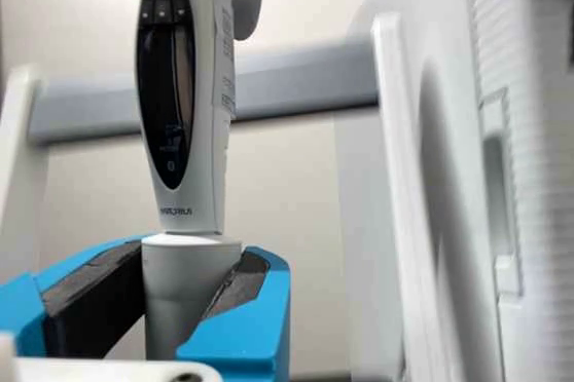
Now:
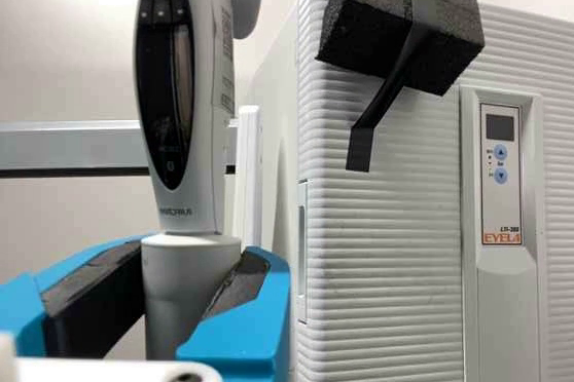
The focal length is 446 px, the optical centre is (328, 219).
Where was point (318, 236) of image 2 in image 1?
[534, 172]
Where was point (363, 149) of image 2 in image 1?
out of view
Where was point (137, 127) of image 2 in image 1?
[247, 66]
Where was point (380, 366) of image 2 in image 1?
out of view
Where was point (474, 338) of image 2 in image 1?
out of view
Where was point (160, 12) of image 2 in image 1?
on the gripper
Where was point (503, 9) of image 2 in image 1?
out of view
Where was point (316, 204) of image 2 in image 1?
[527, 126]
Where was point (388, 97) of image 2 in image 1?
out of view
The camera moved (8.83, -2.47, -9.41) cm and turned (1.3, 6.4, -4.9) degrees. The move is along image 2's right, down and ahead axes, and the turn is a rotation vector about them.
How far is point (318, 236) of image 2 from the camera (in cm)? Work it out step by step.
Same point in image 1: (534, 172)
Lens distortion: small
Without the rotation = (534, 172) rotated by (-1.3, -6.4, 4.9) degrees = (479, 199)
Disparity in x = 479 − 318 = 161 px
Pixels from centre = 479 − 328 = 151 px
Depth = (focal length × move right − pixels from centre × move ahead) ÷ disparity = (446 × 8.83 − 151 × (-9.41)) ÷ 161 = (3938.18 − (-1420.91)) ÷ 161 = 5359.09 ÷ 161 = 33.3 cm
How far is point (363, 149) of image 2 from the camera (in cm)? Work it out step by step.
Same point in image 1: out of view, so can't triangulate
Depth by eye ≈ 34.2 cm
